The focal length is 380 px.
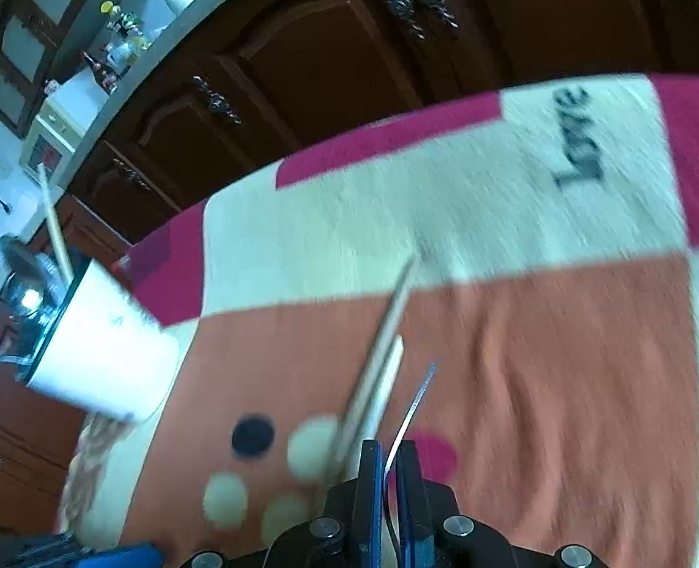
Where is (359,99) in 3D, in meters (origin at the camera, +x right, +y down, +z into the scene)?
(0.012, -0.328, 0.613)

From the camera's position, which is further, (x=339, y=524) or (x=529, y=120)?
(x=529, y=120)

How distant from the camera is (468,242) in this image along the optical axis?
0.606ft

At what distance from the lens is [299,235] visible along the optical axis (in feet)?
0.826

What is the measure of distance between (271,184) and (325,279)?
9.0 centimetres

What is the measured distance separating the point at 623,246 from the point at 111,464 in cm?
41.7

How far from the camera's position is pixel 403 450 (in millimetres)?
106

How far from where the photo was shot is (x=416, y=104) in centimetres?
58.9

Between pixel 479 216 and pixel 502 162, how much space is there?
0.103 feet

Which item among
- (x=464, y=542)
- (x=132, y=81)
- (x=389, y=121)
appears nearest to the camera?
(x=464, y=542)

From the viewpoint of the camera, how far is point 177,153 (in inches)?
32.20

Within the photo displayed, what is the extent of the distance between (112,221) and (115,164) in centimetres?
31.9

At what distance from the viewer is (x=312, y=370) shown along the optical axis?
20.3 cm

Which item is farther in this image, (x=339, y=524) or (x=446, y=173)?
(x=446, y=173)

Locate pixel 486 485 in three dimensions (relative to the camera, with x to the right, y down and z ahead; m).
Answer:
(0.051, 0.073, 0.118)

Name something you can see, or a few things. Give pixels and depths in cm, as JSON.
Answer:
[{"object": "metal fork", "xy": [414, 399], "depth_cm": 15.9}, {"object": "white utensil holder", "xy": [101, 351], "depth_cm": 23.5}]

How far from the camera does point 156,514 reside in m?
0.204

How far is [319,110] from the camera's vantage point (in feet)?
2.144
